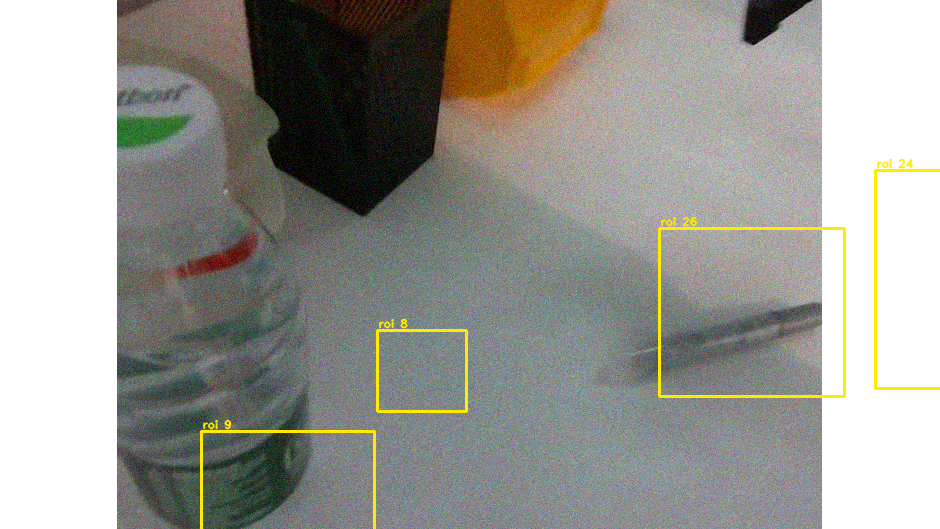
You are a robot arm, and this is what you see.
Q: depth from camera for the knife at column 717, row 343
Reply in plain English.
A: In camera coordinates, the knife at column 717, row 343 has a depth of 32.6 cm.
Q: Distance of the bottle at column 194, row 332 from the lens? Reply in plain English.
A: The distance between the lens and the bottle at column 194, row 332 is 15.5 cm.
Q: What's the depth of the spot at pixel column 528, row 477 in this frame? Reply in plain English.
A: The range from the camera to the spot at pixel column 528, row 477 is 27.5 cm.
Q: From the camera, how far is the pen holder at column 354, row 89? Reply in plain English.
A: Looking through the camera, the pen holder at column 354, row 89 is about 30.1 cm away.
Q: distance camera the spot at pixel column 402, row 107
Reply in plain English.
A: The spot at pixel column 402, row 107 has a depth from the camera of 33.2 cm.
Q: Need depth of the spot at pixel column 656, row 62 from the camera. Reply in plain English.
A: The camera sees the spot at pixel column 656, row 62 at a depth of 50.5 cm.
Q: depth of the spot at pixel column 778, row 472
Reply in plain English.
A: As far as I can tell, the spot at pixel column 778, row 472 is 29.5 cm from the camera.
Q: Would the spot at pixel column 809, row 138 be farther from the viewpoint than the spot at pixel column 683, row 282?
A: Yes.
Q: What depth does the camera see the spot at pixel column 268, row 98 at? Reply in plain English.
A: The depth of the spot at pixel column 268, row 98 is 33.8 cm.
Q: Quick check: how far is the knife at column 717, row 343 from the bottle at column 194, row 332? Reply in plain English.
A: The real-world distance between the knife at column 717, row 343 and the bottle at column 194, row 332 is approximately 25.3 cm.
